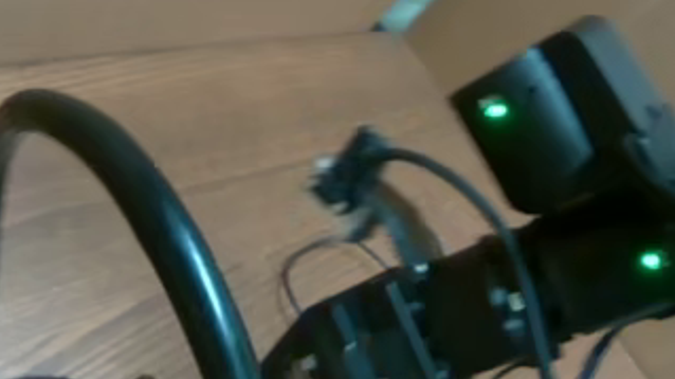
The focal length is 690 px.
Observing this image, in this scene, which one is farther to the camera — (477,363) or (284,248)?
(284,248)

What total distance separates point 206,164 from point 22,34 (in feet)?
0.69

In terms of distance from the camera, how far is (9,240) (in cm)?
52.9

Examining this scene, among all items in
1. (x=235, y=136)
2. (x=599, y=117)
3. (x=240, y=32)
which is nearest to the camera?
(x=599, y=117)

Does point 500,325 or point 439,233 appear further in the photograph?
point 439,233

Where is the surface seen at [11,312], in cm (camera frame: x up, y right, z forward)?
(-9.2, -24.6, 49.8)

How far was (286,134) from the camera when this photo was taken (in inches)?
31.44

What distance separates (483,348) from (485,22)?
766mm

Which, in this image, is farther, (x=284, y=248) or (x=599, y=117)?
(x=284, y=248)

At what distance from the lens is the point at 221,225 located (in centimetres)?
66.6

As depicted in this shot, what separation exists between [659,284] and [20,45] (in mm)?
561

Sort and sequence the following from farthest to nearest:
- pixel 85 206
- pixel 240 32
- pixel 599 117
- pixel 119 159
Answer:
pixel 240 32, pixel 85 206, pixel 599 117, pixel 119 159

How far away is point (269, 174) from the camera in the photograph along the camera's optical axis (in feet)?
2.44

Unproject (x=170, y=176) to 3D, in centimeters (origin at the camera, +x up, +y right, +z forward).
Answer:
(1.2, -16.4, 66.2)

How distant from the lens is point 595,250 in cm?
28.8

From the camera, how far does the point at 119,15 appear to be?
26.09 inches

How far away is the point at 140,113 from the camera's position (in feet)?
2.25

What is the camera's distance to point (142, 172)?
0.253 feet

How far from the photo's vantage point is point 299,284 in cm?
68.4

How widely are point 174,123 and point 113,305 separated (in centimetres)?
22.5

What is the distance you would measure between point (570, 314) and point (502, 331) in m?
0.03

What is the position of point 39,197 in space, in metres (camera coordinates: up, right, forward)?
(-0.007, -0.253, 0.565)

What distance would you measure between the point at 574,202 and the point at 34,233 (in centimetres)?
42.8
